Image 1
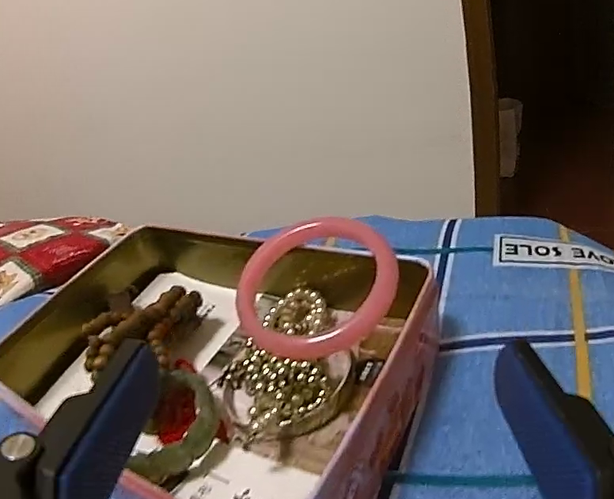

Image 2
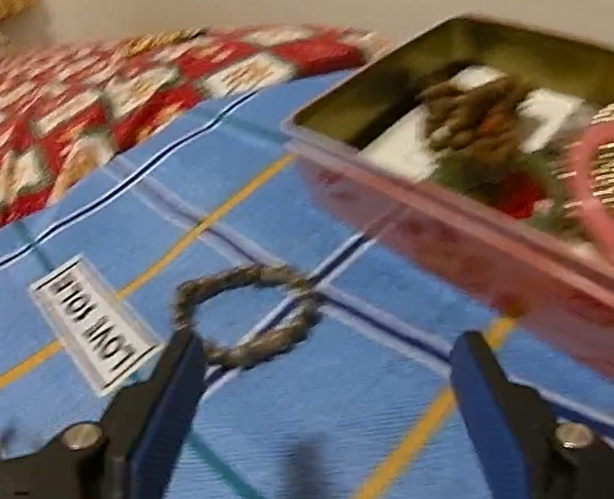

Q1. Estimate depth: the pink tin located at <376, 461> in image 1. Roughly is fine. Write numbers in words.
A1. seven inches

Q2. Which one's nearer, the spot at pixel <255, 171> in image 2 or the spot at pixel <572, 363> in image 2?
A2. the spot at pixel <572, 363> in image 2

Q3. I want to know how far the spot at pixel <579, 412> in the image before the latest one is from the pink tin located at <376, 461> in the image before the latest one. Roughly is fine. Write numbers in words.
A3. four inches

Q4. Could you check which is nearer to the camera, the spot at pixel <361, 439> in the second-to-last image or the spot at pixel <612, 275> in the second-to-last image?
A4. the spot at pixel <361, 439> in the second-to-last image

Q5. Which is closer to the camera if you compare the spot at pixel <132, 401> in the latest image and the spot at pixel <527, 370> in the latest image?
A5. the spot at pixel <132, 401> in the latest image

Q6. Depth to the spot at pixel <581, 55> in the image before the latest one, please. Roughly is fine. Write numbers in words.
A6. ninety-one inches

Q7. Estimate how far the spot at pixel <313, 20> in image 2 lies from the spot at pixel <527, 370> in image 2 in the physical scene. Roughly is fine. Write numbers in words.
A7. sixty-three inches

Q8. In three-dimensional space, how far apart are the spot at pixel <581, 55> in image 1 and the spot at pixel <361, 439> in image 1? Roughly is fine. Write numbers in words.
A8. one hundred fourteen inches

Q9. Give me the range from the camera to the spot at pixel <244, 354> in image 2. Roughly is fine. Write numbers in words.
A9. seven inches

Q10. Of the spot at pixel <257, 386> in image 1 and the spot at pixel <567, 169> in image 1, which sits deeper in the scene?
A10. the spot at pixel <567, 169> in image 1

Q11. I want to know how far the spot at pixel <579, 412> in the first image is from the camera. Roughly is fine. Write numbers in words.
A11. three inches

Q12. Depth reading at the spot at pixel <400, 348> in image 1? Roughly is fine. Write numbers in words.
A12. seven inches

